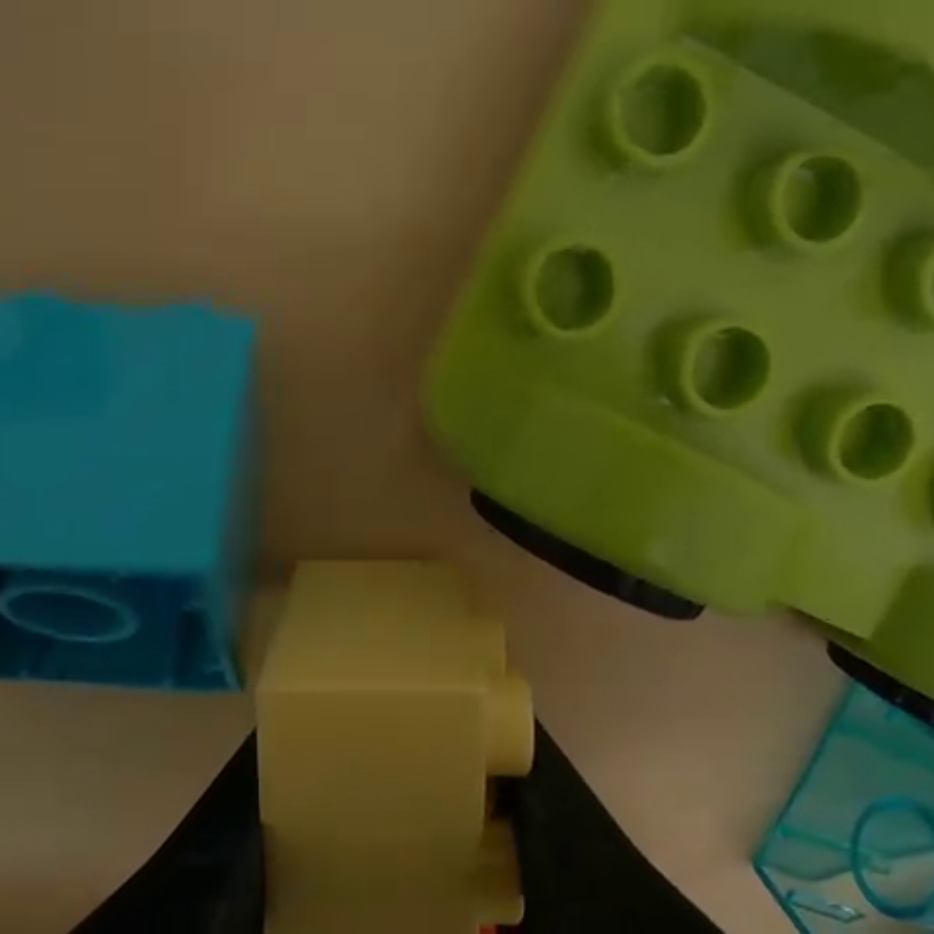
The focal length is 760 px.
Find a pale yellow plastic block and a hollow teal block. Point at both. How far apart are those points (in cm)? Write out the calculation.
Pale yellow plastic block: at (392, 709), depth ≈ 6.2 cm
Hollow teal block: at (45, 495), depth ≈ 6.6 cm
Offset across the image ≈ 3.5 cm
Depth offset = 6.6 - 6.2 = 0.4 cm
Straight-line distance = √(offset across the image² + depth offset²) = √(3.5² + 0.4²) = 3.5 cm
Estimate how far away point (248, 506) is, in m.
0.082
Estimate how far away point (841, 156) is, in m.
0.066
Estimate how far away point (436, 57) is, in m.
0.084
